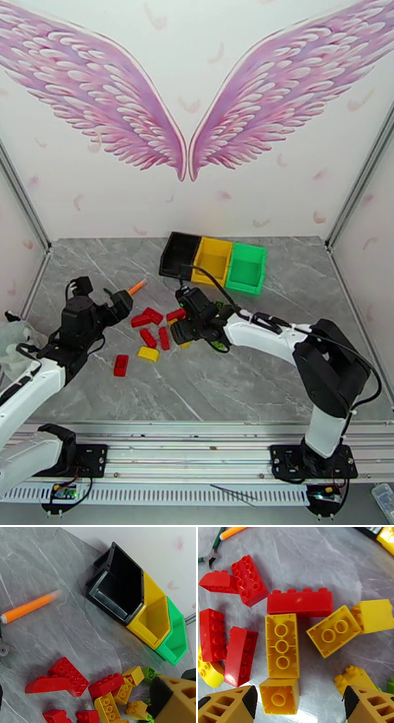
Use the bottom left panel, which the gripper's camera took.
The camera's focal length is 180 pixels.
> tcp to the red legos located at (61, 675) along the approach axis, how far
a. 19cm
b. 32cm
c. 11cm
c.
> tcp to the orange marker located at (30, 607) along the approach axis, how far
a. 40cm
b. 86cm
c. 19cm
c.
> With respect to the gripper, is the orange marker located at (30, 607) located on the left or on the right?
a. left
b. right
a.
